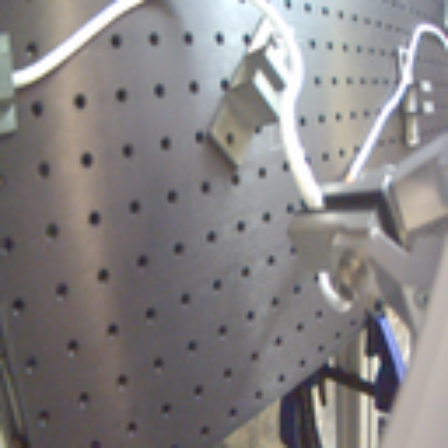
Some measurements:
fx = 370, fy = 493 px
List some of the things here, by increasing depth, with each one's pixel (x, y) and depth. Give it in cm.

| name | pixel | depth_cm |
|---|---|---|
| metal bracket | [250, 103] | 23.6 |
| blue plastic object | [390, 376] | 33.5 |

